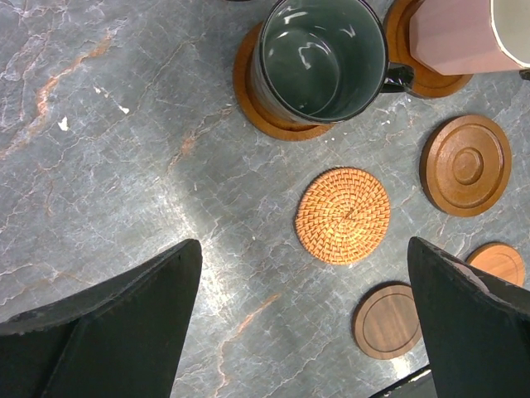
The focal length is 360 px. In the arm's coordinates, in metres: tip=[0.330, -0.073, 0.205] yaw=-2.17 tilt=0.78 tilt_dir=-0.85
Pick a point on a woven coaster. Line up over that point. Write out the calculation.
Woven coaster: pixel (341, 223)
Spot straight below the gripper: (255, 193)
Gap right in the image ~ 0.084 m
Gap up in the image ~ -0.032 m
Image right, in the arm's axes = (cos(yaw), sin(yaw)) = (cos(-2.17), sin(-2.17)) = (-0.564, -0.826)
Image up, in the arm's axes = (-sin(yaw), cos(yaw)) = (0.826, -0.564)
Move = gap right * image right + gap up * image up = 0.084 * (-0.564, -0.826) + (-0.032) * (0.826, -0.564) = (-0.074, -0.051) m
New position = tip + move = (0.330, -0.073) + (-0.074, -0.051) = (0.256, -0.124) m
Length of the move = sqrt((-0.074)**2 + (-0.051)**2) = 0.090 m
Lined up before moving (within 0.02 m)? 0.090 >= 0.02, so no
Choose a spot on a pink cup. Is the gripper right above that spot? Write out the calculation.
Pink cup: pixel (473, 36)
Spot straight below the gripper: (255, 193)
Gap right in the image ~ 0.147 m
Gap up in the image ~ 0.120 m
Image right, in the arm's axes = (cos(yaw), sin(yaw)) = (cos(-2.17), sin(-2.17)) = (-0.564, -0.826)
Image up, in the arm's axes = (-sin(yaw), cos(yaw)) = (0.826, -0.564)
Move = gap right * image right + gap up * image up = 0.147 * (-0.564, -0.826) + 0.120 * (0.826, -0.564) = (0.016, -0.189) m
New position = tip + move = (0.330, -0.073) + (0.016, -0.189) = (0.346, -0.262) m
Length of the move = sqrt(0.016**2 + (-0.189)**2) = 0.190 m
Lined up (within 0.02 m)? 0.190 >= 0.02, so no
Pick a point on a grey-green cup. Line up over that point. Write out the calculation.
Grey-green cup: pixel (322, 70)
Spot straight below the gripper: (255, 193)
Gap right in the image ~ 0.060 m
Gap up in the image ~ 0.111 m
Image right, in the arm's axes = (cos(yaw), sin(yaw)) = (cos(-2.17), sin(-2.17)) = (-0.564, -0.826)
Image up, in the arm's axes = (-sin(yaw), cos(yaw)) = (0.826, -0.564)
Move = gap right * image right + gap up * image up = 0.060 * (-0.564, -0.826) + 0.111 * (0.826, -0.564) = (0.058, -0.112) m
New position = tip + move = (0.330, -0.073) + (0.058, -0.112) = (0.388, -0.185) m
Length of the move = sqrt(0.058**2 + (-0.112)**2) = 0.126 m
Lined up before moving (within 0.02 m)? 0.126 >= 0.02, so no
